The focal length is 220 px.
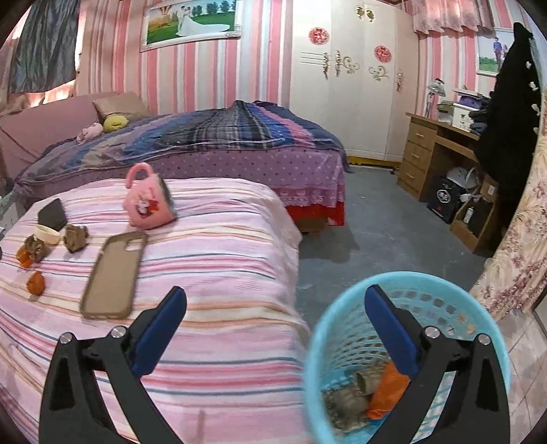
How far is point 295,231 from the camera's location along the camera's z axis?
529mm

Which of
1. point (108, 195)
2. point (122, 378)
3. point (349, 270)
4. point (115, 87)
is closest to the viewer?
point (122, 378)

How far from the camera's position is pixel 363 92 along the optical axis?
75.01 inches

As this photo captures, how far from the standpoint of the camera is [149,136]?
892 mm

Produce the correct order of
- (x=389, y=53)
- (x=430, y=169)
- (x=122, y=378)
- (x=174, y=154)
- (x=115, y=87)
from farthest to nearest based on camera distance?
(x=115, y=87) → (x=389, y=53) → (x=430, y=169) → (x=174, y=154) → (x=122, y=378)

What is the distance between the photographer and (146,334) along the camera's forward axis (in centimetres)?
6.5

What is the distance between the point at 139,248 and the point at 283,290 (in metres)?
0.202

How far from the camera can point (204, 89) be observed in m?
2.268

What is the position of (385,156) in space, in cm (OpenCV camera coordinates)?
(134.4, -78.7, 229.6)

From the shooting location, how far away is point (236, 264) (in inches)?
9.53

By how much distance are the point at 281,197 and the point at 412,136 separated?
5.141ft

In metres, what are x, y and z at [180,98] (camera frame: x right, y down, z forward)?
(-1.185, -1.585, 2.278)

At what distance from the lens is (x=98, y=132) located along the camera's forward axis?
4.258 ft

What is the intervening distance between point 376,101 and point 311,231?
1893mm

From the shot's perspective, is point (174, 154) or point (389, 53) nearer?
point (174, 154)

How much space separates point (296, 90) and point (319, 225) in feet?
5.085

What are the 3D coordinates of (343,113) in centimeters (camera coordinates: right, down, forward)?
(74.7, -115.6, 202.6)

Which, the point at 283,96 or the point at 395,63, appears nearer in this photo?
the point at 395,63

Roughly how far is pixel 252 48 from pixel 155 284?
2861 millimetres

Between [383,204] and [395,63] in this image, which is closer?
[383,204]

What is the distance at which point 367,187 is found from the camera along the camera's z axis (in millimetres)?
1775

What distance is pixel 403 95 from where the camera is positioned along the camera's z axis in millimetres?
1904

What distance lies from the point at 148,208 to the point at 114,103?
2.663 m
